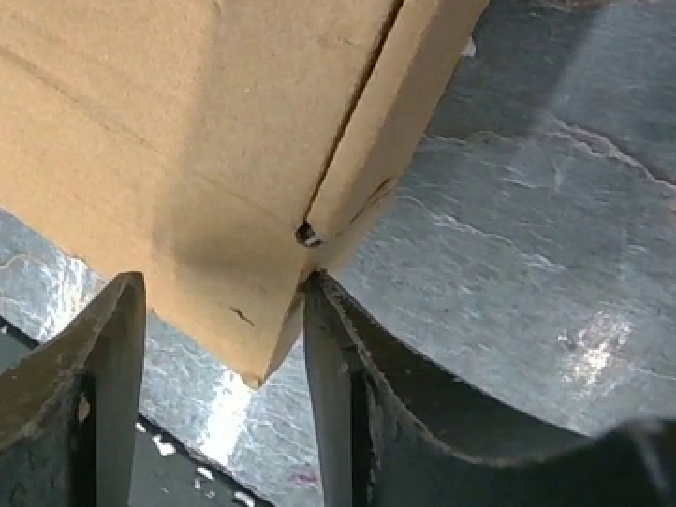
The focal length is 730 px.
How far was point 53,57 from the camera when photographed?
13.6 cm

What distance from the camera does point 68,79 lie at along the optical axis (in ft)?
0.448

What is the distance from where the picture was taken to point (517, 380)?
7.19 inches

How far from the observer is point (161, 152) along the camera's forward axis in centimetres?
13.4

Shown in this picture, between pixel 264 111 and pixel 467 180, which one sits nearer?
pixel 264 111

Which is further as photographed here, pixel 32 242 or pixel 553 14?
pixel 32 242

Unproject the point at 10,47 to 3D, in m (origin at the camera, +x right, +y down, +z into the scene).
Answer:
(-0.067, -0.042, 0.140)

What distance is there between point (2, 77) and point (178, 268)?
0.056 meters

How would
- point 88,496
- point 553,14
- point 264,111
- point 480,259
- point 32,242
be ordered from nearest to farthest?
point 88,496
point 264,111
point 553,14
point 480,259
point 32,242

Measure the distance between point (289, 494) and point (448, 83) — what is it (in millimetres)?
133

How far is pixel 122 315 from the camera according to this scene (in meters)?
0.119

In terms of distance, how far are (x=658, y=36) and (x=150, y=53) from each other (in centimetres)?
9.5

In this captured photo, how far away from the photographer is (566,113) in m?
0.156

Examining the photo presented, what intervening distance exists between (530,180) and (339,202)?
0.188ft

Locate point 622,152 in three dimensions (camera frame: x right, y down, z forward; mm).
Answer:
(56, -21, 155)

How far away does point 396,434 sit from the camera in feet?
0.247

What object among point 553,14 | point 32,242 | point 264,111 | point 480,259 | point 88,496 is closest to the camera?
point 88,496

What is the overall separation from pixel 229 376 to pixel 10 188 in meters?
0.089

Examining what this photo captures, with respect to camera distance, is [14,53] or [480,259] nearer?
[14,53]

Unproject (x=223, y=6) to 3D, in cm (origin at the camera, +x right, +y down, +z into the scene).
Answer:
(-1.8, -4.0, 11.5)

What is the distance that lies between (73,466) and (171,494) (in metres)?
0.183

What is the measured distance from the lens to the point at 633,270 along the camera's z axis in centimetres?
16.3

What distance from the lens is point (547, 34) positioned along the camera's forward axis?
0.151 meters
